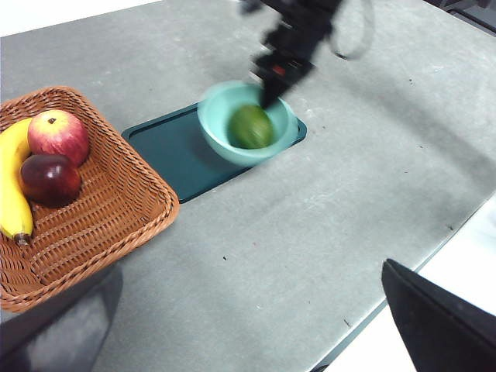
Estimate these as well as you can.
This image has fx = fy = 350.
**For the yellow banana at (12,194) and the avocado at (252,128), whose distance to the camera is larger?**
The avocado.

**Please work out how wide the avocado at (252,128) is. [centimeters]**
6.5 centimeters.

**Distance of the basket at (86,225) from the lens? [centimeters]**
42.9 centimeters.

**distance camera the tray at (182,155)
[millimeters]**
525 millimeters.

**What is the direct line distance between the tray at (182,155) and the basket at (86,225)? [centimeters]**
16.5 centimeters.

